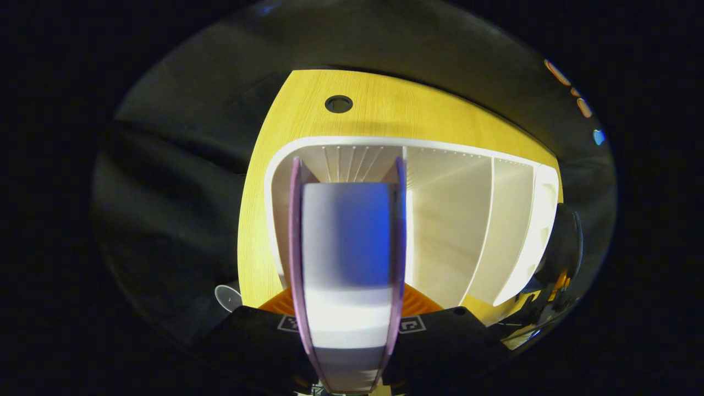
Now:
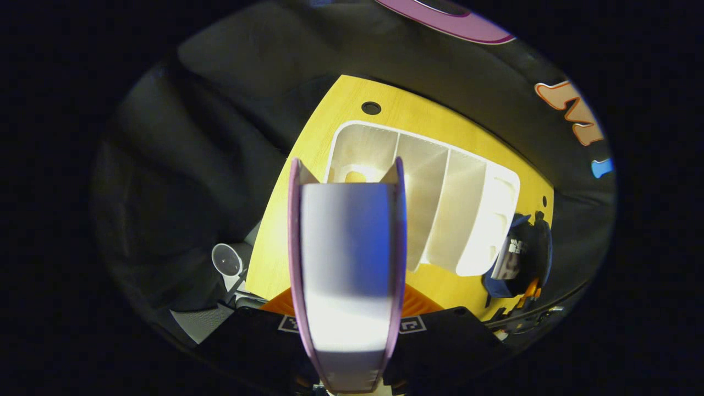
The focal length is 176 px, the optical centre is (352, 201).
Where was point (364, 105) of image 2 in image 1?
[328, 102]
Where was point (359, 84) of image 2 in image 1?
[317, 77]
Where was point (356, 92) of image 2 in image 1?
[314, 87]
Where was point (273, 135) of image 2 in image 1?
[230, 160]
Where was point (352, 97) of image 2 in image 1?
[310, 95]
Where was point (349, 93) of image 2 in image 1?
[306, 91]
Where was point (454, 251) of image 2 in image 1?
[489, 281]
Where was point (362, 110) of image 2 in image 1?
[327, 108]
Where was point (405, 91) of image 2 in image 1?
[377, 75]
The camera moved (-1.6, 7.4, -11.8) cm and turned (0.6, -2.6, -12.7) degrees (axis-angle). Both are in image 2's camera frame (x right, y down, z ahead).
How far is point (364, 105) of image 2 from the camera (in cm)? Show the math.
Match in image 1: (328, 102)
Lens distortion: too large to triangulate
Depth by eye ≈ 42.5 cm
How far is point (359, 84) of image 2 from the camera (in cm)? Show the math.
Match in image 1: (317, 77)
Lens distortion: too large to triangulate
Depth by eye ≈ 42.8 cm
